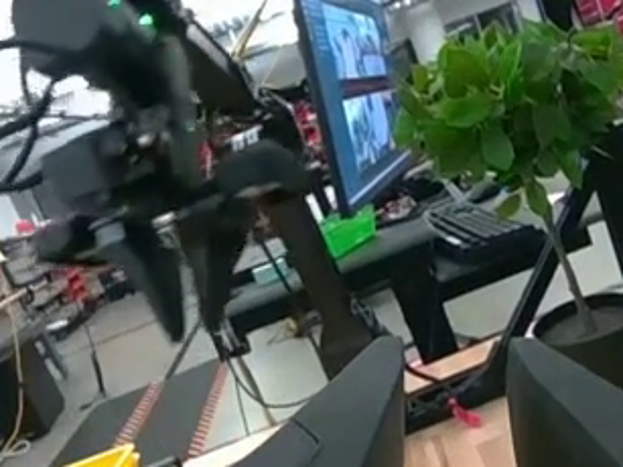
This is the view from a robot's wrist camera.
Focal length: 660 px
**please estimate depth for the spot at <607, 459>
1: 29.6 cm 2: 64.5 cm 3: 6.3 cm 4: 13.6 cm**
3

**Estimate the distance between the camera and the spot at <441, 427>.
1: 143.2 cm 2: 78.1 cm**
2

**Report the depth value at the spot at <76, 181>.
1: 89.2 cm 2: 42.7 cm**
2

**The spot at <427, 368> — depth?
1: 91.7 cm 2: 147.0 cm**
1

